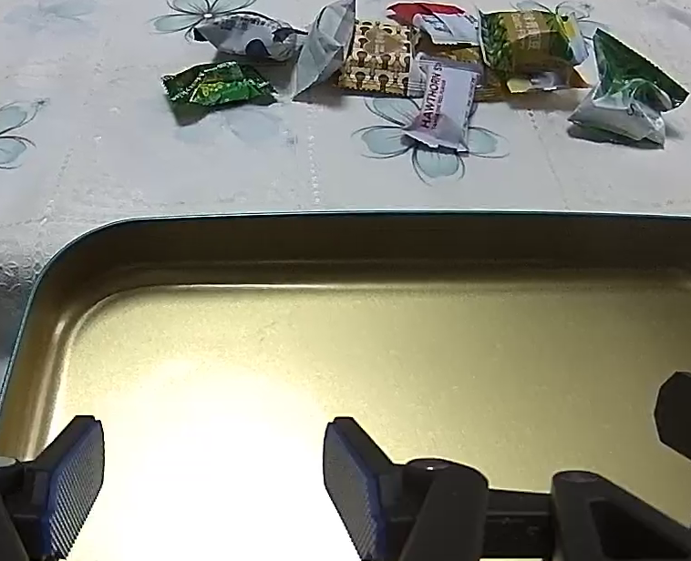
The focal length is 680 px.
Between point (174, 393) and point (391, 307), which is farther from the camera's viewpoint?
point (391, 307)

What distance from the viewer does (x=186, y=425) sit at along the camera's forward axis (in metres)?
0.23

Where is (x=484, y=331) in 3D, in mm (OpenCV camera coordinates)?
(56, 20, 270)

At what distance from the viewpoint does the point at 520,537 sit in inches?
3.87

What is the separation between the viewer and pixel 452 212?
0.27m

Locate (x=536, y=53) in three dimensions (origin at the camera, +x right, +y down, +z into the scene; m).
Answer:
(0.114, -0.129, 0.369)

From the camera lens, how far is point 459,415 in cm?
24.6

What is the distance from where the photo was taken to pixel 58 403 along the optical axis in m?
0.23

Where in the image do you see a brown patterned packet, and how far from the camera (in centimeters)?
(379, 59), 37.5 centimeters

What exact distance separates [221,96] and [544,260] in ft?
0.63

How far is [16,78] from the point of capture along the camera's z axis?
14.97 inches

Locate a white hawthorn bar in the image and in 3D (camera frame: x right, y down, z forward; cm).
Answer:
[439, 106], at (5.2, -9.2, 35.2)

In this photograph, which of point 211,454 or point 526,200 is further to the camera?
point 526,200

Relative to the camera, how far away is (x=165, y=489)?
0.717 feet

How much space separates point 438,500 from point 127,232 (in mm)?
195

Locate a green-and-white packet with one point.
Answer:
[622,95]

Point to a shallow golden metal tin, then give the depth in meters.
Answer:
(393, 236), 0.272 meters

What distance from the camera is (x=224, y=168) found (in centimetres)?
33.3

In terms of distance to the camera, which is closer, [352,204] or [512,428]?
[512,428]

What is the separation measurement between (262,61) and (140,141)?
9.7cm

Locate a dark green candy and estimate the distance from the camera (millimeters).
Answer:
(216, 86), 356 millimeters

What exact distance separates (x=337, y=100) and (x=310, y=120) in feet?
0.08
